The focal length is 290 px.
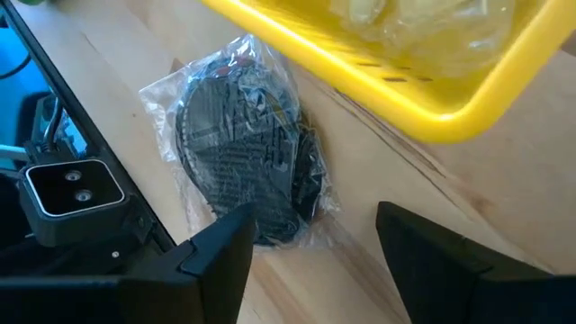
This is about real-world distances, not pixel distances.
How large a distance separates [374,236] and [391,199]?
0.017 meters

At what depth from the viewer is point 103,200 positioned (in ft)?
0.595

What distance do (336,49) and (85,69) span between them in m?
0.248

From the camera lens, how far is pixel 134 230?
0.663ft

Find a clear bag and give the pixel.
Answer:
(240, 175)

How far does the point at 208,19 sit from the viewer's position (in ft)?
0.504

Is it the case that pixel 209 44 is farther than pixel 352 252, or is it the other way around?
pixel 209 44

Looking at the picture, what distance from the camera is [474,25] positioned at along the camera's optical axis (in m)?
0.085

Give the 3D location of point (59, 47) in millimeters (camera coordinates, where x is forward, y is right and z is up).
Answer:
(254, -206, 101)

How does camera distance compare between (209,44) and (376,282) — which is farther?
(209,44)

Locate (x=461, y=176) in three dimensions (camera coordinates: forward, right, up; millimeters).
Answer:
(97, 56, -5)

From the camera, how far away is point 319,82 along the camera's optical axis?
0.121m

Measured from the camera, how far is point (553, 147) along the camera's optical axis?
8.3 centimetres

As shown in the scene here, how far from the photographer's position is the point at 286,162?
122mm

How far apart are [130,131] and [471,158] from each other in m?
0.205

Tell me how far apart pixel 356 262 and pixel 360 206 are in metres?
0.024

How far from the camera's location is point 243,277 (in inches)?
3.44

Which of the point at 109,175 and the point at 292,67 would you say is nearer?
the point at 292,67
